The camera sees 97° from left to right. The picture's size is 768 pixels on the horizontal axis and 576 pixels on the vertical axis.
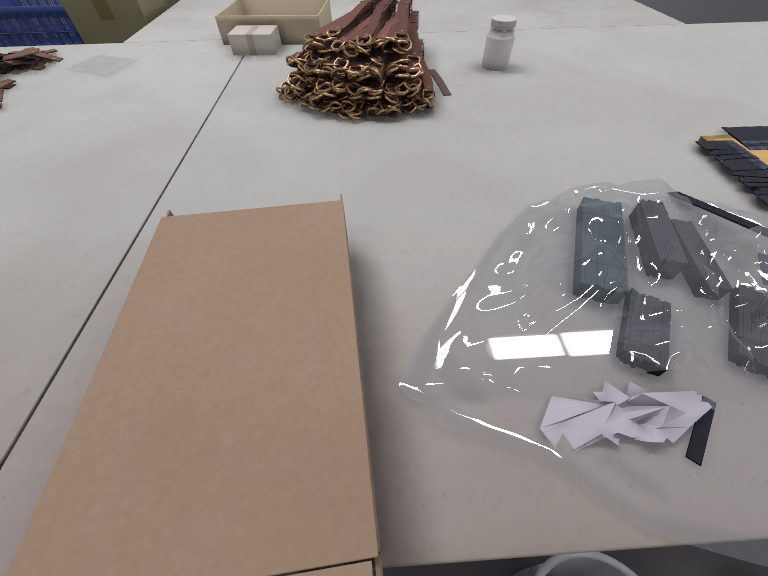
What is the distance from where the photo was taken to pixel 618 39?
100.8 cm

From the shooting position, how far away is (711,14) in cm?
240.1

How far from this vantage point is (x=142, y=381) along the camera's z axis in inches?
9.94

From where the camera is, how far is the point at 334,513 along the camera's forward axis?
0.652 ft

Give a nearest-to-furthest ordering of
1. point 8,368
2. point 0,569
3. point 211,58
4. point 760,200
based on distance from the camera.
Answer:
1. point 0,569
2. point 8,368
3. point 760,200
4. point 211,58

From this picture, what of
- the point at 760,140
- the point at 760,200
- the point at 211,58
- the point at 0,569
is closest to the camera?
the point at 0,569

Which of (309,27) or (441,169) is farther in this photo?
(309,27)

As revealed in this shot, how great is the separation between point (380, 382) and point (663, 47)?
4.158ft

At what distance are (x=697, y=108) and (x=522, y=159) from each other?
45.7 centimetres

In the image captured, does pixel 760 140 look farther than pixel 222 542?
Yes

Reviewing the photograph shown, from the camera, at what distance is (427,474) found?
0.288 metres

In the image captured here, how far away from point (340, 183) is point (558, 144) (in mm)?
411

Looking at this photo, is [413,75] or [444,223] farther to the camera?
[413,75]

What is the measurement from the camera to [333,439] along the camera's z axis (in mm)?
225

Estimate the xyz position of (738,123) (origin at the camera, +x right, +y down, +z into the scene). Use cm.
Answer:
(70.0, -32.5, 67.1)

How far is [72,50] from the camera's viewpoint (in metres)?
1.010

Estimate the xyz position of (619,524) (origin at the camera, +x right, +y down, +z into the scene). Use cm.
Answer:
(18.3, 18.4, 26.4)

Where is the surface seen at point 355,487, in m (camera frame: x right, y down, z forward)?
(-0.017, 0.122, 0.207)

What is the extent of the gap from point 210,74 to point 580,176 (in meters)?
0.908

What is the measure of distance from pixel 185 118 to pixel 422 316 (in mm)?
688

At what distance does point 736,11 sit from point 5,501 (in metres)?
4.102

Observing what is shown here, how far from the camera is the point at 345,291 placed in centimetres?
30.4

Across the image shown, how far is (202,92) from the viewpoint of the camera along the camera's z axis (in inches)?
31.54
